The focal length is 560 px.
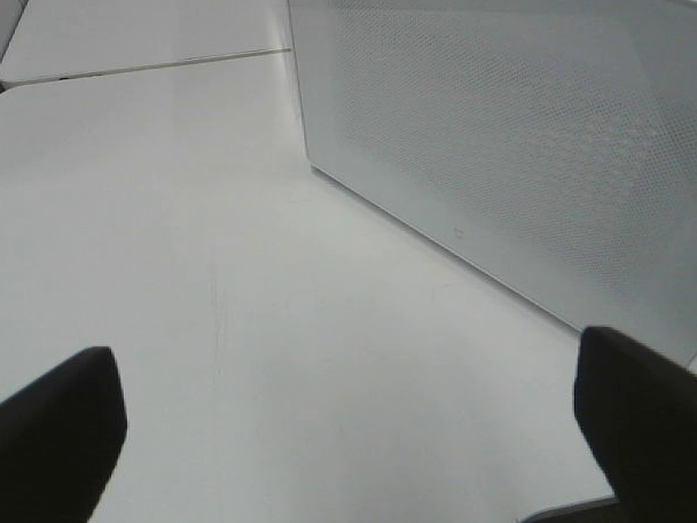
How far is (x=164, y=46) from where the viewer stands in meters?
0.704

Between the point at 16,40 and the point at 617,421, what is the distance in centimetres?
84.7

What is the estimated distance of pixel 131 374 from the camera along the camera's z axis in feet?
1.367

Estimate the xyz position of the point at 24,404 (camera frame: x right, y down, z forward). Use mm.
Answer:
(-53, 23, 94)

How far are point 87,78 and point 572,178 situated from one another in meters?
0.579

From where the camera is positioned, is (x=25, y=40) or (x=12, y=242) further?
(x=25, y=40)

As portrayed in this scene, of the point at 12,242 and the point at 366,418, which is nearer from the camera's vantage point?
the point at 366,418

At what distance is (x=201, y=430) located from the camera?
388 millimetres

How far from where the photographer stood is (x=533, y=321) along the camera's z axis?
0.427 meters

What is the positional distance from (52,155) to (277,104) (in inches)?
9.29

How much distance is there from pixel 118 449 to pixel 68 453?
21mm

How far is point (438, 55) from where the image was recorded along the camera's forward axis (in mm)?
337

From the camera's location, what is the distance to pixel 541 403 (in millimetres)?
388

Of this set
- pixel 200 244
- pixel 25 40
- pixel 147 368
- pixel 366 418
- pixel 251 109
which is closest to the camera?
pixel 366 418

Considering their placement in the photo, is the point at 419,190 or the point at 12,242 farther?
the point at 12,242

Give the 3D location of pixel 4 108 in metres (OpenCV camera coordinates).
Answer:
(-0.386, -0.172, 0.637)

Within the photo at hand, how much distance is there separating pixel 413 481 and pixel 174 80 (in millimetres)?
516

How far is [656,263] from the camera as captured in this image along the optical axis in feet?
1.045

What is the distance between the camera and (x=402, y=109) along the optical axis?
39.0cm

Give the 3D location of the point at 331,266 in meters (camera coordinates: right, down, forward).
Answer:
(-0.014, 0.004, 0.470)

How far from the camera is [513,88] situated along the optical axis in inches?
12.38

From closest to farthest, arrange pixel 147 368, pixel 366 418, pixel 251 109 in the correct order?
pixel 366 418 < pixel 147 368 < pixel 251 109

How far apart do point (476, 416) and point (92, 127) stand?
19.23 inches
